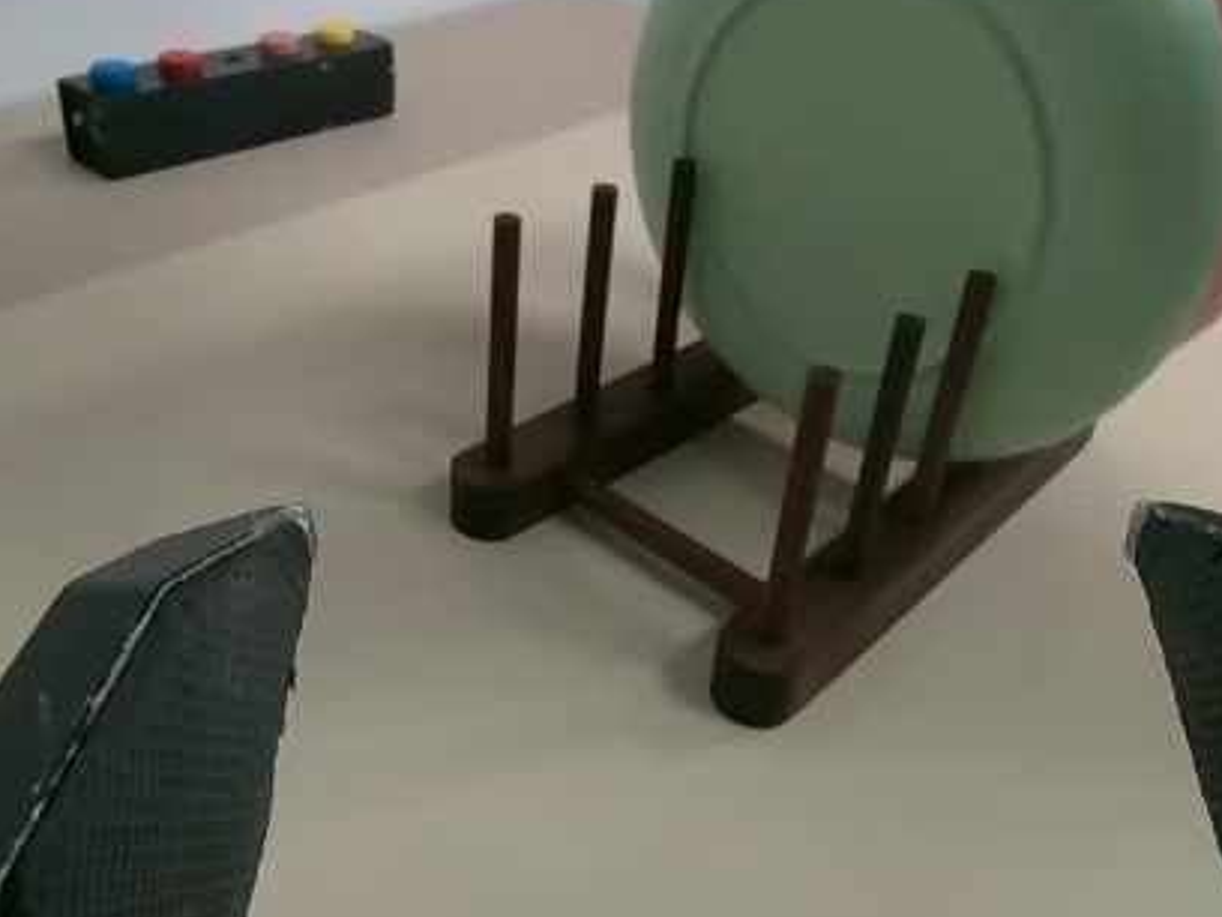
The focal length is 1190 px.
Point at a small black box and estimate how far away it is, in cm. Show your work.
Pixel: (229, 94)
Edge pixels: (65, 127), (393, 75)
Size in the image = sqrt((393 - 65)**2 + (127 - 75)**2) = 332 px
Physical size ~ 17.2 cm
Depth = focal length * physical size / size in the image = 1190 * 17.2 / 332 = 61.7 cm
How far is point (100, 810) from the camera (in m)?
0.064
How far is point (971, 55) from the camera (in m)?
0.299
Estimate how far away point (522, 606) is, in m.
0.328
